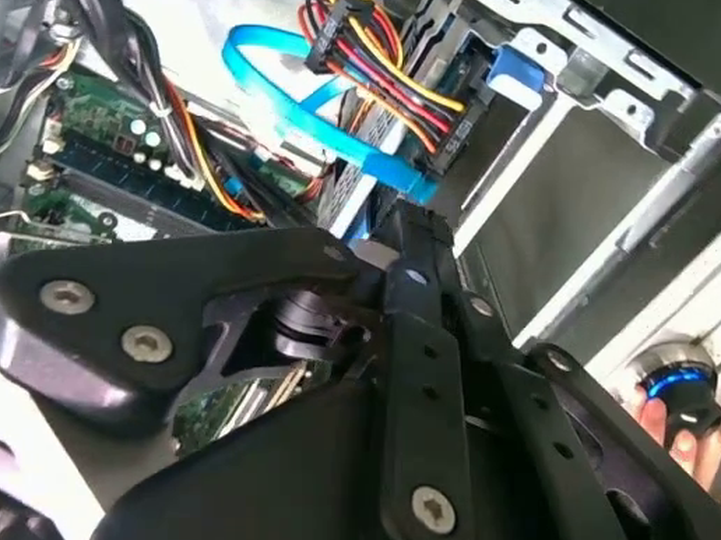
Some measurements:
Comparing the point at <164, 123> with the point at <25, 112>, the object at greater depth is the point at <25, 112>.
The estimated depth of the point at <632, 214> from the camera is 17.7 cm.
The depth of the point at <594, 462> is 10.2 cm.
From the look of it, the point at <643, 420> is 40.7 cm from the camera.
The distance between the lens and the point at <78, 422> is 6.8 cm.
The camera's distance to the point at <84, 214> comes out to 34.5 cm.
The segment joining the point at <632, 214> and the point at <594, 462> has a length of 10.3 cm.
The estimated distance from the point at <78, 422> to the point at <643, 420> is 43.0 cm.
